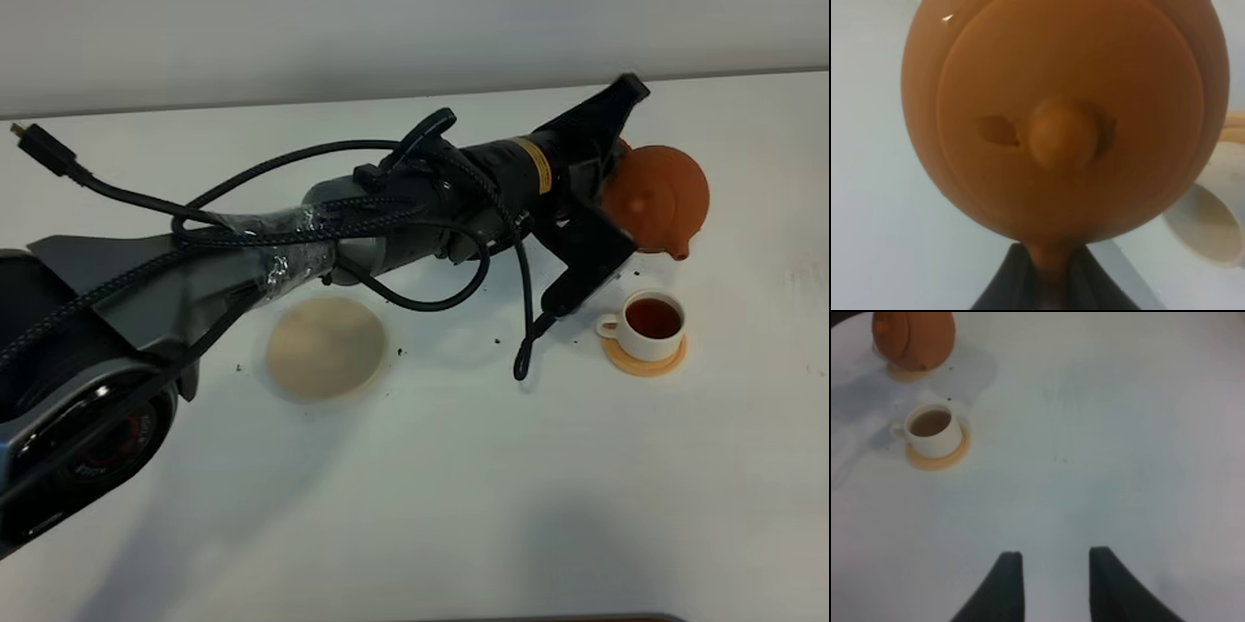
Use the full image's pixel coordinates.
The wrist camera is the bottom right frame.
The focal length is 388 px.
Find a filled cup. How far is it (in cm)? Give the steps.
Location: (931, 429)
Edge pixels: (914, 410), (944, 457)
Size in pixels = sqrt((944 - 914)^2 + (457 - 410)^2) = 56 px
True size: about 6.6 cm
Depth = focal length * true size / size in pixels = 388 * 6.6 / 56 = 45.7 cm
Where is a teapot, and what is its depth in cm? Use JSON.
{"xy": [914, 336], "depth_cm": 40.1}
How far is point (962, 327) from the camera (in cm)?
64.1
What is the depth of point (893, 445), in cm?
49.6
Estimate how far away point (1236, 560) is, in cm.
37.1
